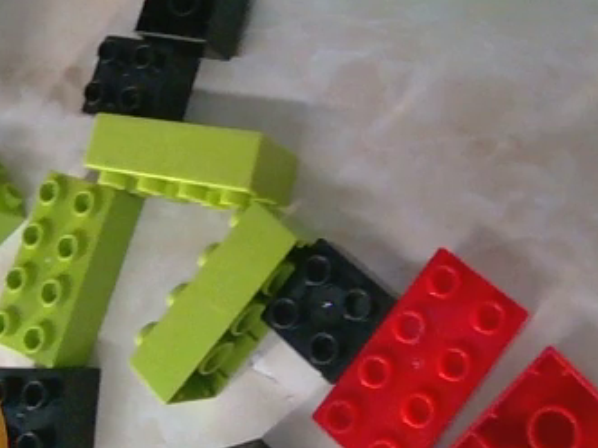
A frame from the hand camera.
If the image were rotated 180 degrees, which side of the red lego @ (x=448, y=329) would the green brick @ (x=76, y=239) be on, left or right?
right
To put the green brick @ (x=76, y=239) on the opposite side of the red lego @ (x=448, y=329) in the camera's view, should it be moved left or right?
right
